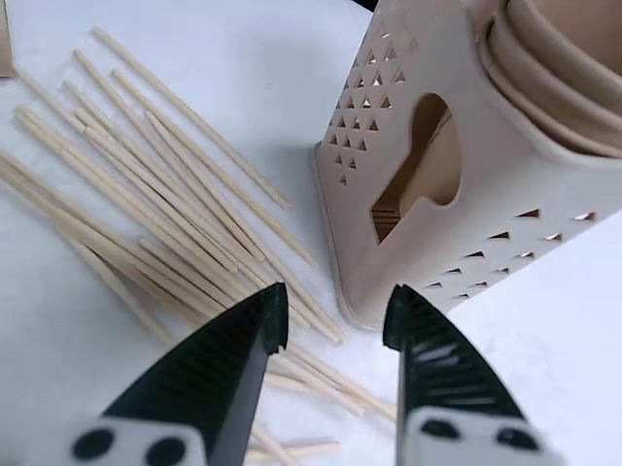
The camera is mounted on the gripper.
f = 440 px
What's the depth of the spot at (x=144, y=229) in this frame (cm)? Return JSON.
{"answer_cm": 24.7}
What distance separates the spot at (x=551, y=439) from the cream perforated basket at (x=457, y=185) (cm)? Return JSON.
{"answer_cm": 18.3}
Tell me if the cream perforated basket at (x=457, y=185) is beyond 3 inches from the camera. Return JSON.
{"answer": true}
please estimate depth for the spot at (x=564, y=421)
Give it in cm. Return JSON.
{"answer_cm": 25.9}
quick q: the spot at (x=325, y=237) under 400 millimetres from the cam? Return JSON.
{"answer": true}
